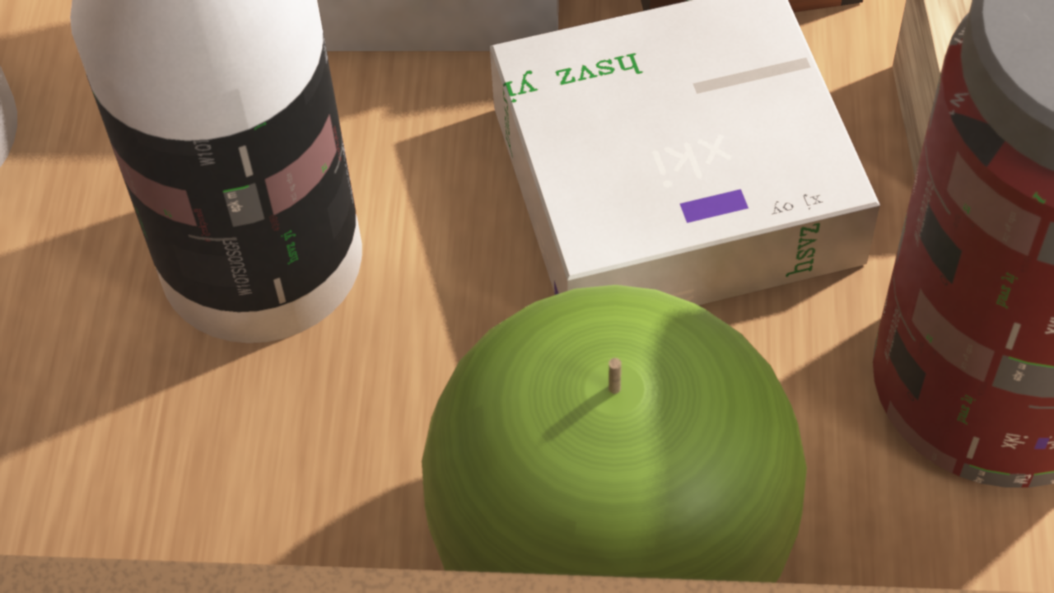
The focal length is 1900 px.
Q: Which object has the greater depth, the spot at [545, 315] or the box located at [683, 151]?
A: The box located at [683, 151], by depth.
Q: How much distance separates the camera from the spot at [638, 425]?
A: 38.2 cm, roughly.
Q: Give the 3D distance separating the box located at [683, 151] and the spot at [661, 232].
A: Roughly 2.5 cm in a straight line.
